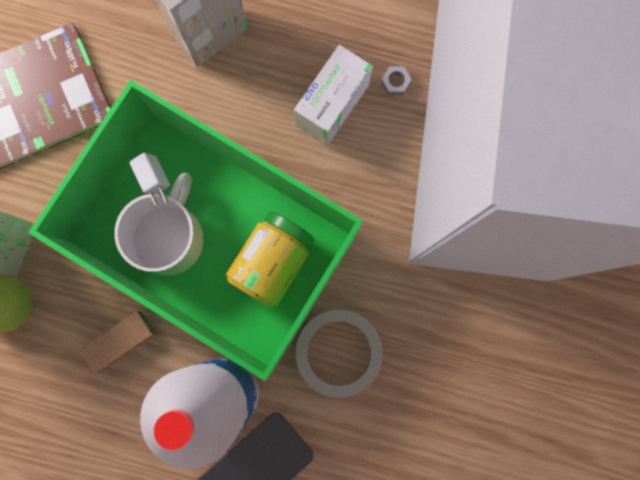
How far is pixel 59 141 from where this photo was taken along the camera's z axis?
3.027 ft

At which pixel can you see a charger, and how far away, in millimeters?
(150, 176), 811 millimeters

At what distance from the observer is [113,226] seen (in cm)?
91.1

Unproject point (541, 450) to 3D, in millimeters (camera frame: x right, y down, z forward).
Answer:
(266, 253, 885)

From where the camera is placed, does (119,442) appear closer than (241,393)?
No

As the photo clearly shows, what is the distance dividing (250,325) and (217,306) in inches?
1.84

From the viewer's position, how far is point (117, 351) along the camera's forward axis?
2.857ft

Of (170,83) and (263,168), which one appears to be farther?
(170,83)

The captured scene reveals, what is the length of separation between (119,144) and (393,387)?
1.437ft

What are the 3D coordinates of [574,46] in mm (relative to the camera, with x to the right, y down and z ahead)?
(170, -129, 491)

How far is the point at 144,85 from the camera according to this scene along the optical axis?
3.067 feet

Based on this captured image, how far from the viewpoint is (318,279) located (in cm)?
90.4

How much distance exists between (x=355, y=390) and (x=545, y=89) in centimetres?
48.3

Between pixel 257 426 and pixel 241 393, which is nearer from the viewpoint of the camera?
pixel 241 393

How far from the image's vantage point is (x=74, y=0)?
947mm

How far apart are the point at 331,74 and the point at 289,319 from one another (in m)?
0.297

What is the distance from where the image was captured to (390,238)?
91.3cm

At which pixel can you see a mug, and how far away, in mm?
[160, 232], 906 mm

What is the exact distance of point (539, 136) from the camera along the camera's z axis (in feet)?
1.589
